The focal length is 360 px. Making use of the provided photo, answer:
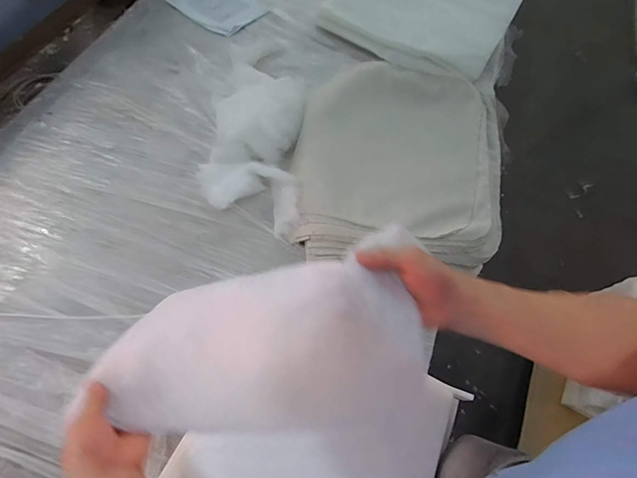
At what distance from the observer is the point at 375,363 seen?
393 mm

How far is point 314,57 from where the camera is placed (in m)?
1.106

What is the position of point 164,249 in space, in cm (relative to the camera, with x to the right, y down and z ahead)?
(-34.7, 2.3, 80.0)

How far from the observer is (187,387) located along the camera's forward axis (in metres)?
0.436

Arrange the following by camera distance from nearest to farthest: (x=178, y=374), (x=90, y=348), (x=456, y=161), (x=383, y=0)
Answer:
(x=178, y=374), (x=90, y=348), (x=456, y=161), (x=383, y=0)

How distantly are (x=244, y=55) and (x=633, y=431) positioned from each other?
115.5 centimetres

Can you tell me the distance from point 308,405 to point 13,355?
643 millimetres

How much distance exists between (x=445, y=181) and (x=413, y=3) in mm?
703

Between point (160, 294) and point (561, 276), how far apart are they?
162.8cm

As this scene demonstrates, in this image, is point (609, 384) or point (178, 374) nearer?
point (609, 384)

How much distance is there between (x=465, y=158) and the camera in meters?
0.856

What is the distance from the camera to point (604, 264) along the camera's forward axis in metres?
1.560

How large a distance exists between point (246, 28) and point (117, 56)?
1.317 ft

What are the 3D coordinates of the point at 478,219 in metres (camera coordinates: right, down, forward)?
(0.349, -0.042, 0.777)

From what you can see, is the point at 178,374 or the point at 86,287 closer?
the point at 178,374

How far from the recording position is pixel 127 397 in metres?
0.441

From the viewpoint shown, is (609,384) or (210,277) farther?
(210,277)

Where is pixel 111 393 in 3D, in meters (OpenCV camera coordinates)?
(-0.259, 0.193, 0.445)

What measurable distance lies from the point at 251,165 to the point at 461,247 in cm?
50.6

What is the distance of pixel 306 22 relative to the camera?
3.730ft

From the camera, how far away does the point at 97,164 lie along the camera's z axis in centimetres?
90.4

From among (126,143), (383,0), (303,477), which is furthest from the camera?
(383,0)

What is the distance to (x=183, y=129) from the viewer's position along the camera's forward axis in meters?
0.956
